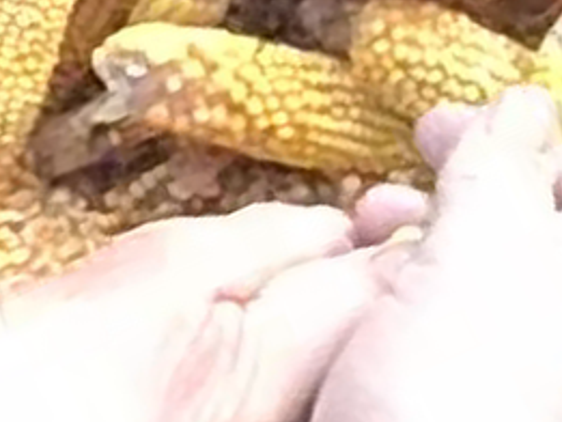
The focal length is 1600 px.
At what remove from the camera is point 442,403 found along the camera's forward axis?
0.920 feet

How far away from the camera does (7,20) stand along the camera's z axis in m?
0.609

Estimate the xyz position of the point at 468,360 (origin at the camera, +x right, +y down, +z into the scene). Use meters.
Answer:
(0.032, 0.026, 0.285)

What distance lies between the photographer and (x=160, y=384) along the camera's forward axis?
0.278m

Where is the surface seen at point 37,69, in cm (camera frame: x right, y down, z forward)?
(-9.4, -5.5, 61.6)

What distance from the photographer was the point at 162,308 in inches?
11.30

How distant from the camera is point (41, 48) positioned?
0.614 meters

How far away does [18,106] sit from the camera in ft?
2.022

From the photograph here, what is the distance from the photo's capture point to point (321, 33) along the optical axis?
2.030 feet

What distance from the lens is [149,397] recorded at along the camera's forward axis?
27.7 cm

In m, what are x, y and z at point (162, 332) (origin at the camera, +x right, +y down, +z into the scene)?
(-0.021, 0.021, 0.282)

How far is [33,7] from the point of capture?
0.608 m
